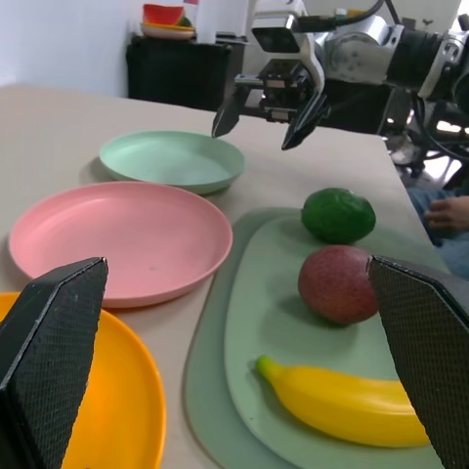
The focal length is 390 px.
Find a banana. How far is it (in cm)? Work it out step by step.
Pixel: (354, 409)
Endpoints: (336, 437), (347, 375)
Span in the image = sqrt((347 - 336)^2 + (437 - 375)^2) = 63 px
Physical span ≈ 3.3 cm
Distance = focal length * physical span / span in the image = 390 * 3.3 / 63 = 20.4 cm
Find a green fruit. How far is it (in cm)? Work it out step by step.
Pixel: (336, 215)
Endpoints: (306, 200), (370, 232)
Span in the image = sqrt((370 - 306)^2 + (232 - 200)^2) = 72 px
Physical span ≈ 6.9 cm
Distance = focal length * physical span / span in the image = 390 * 6.9 / 72 = 37.4 cm
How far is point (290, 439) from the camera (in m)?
0.206
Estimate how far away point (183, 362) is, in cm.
25.0
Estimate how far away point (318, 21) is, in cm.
33.1
